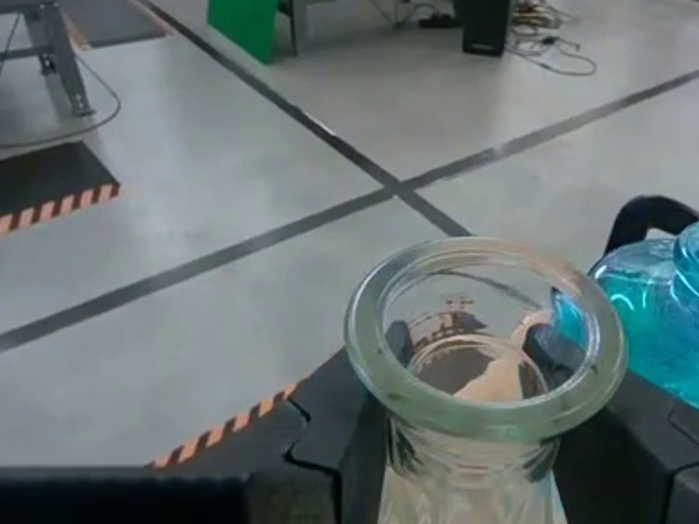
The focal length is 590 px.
Compare pixel (483, 37) with pixel (531, 279): which one is closer to the camera?
Answer: pixel (531, 279)
Distance from camera: which is greater, pixel (410, 74) or pixel (643, 37)?
Answer: pixel (643, 37)
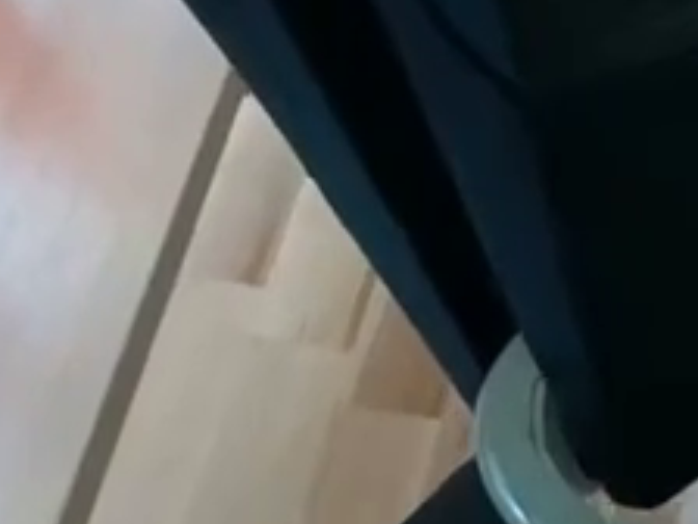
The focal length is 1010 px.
Distance from camera: which is greater, pixel (512, 335) or pixel (419, 410)?
Answer: pixel (419, 410)
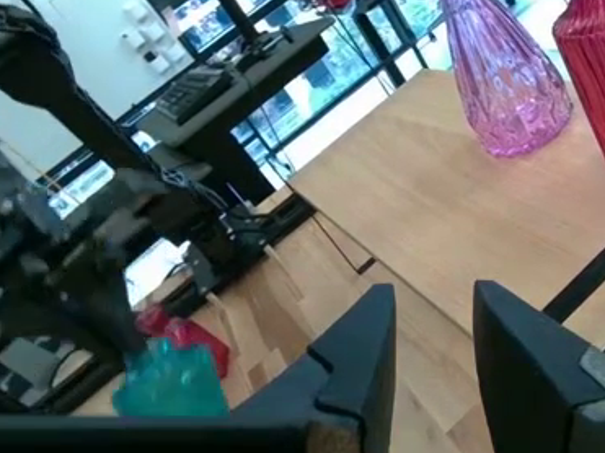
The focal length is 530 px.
Distance from camera: which is greater, pixel (328, 302) or pixel (25, 136)?
Answer: pixel (25, 136)
